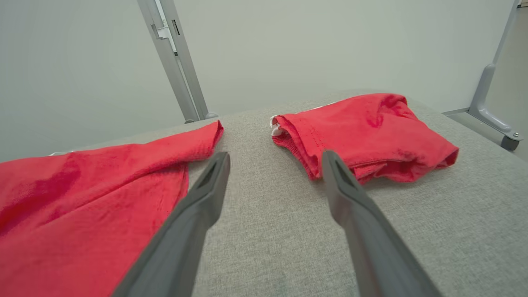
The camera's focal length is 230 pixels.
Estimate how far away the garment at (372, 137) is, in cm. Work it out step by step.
Real span ≈ 17.6 cm
Edge pixels: (273, 140), (441, 136)
Apparent span = sqrt((441 - 273)^2 + (140 - 136)^2) = 168 px
Depth = focal length * real span / apparent span = 230 * 17.6 / 168 = 24.1 cm
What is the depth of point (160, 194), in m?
0.228
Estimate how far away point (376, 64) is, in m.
0.697
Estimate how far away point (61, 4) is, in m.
0.486
